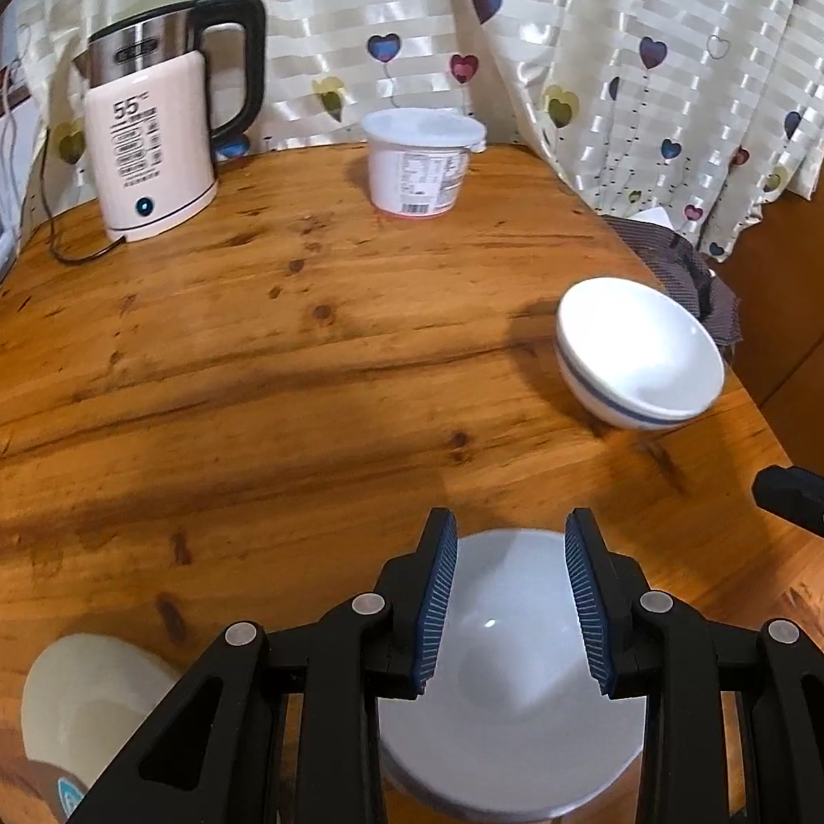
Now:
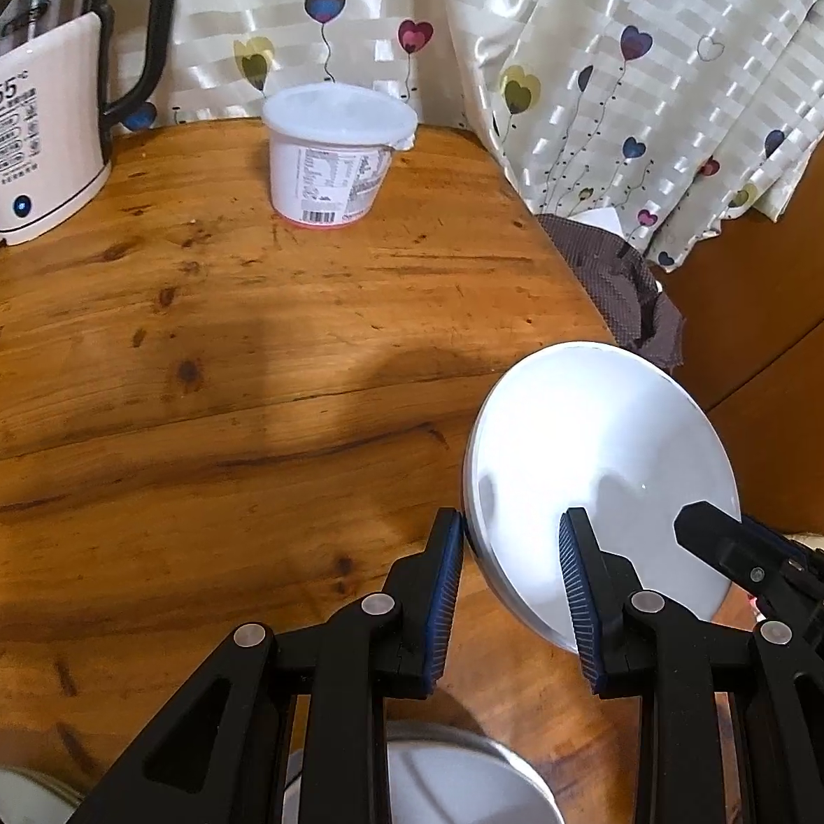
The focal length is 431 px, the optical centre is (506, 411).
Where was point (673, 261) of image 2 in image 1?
[723, 251]
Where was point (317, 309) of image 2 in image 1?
[425, 271]
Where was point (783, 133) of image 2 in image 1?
[799, 114]
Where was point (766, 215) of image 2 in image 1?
[800, 195]
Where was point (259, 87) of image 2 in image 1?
[337, 119]
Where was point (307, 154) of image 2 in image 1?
[404, 157]
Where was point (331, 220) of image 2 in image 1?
[425, 211]
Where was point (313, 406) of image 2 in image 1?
[430, 332]
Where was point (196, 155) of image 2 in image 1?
[296, 172]
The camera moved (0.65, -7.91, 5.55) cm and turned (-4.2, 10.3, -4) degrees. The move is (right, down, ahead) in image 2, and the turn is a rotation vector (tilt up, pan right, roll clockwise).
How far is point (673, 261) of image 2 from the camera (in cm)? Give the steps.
Same point in image 1: (723, 251)
Lens distortion: too large to triangulate
Depth ≈ 84.5 cm
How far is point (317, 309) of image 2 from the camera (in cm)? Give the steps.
Same point in image 1: (425, 271)
Lens distortion: too large to triangulate
Depth ≈ 25.2 cm
